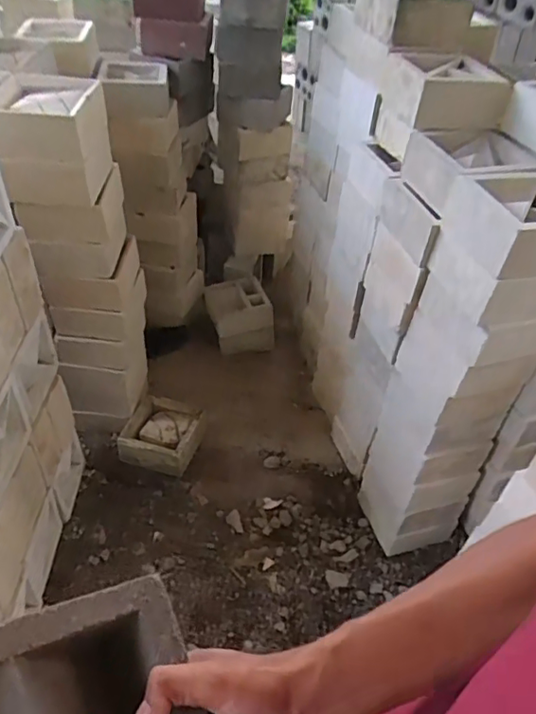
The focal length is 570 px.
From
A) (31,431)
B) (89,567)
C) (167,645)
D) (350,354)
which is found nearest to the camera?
(167,645)

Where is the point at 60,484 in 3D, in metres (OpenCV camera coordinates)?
(-0.548, 0.336, 1.501)

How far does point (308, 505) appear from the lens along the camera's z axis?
66.90 inches

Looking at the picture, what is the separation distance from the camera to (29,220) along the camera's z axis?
1.22 meters

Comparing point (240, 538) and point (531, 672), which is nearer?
point (531, 672)

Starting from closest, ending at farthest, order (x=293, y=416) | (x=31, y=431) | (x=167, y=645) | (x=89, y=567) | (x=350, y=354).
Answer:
1. (x=167, y=645)
2. (x=31, y=431)
3. (x=89, y=567)
4. (x=350, y=354)
5. (x=293, y=416)

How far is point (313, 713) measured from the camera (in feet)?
1.20

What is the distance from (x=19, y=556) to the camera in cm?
123.2

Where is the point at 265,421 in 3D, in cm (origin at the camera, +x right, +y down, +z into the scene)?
(-0.8, 21.1, 185.2)

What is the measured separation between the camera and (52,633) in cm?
34.8

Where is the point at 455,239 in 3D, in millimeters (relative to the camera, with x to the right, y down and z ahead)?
(369, -231, 1118)

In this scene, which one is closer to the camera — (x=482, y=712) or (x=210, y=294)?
(x=482, y=712)

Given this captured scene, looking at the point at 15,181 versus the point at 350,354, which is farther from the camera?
the point at 350,354

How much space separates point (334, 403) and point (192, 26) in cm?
113.8

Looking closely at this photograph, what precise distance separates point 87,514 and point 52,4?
5.241 feet

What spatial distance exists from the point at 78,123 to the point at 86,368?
0.71 metres

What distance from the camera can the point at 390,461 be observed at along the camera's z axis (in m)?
1.53

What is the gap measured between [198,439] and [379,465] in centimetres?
54.2

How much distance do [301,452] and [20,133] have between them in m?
1.20

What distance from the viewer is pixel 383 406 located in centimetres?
153.9

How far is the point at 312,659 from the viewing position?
1.229ft

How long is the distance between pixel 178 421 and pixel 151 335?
44.9 cm

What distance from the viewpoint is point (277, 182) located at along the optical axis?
2.10m
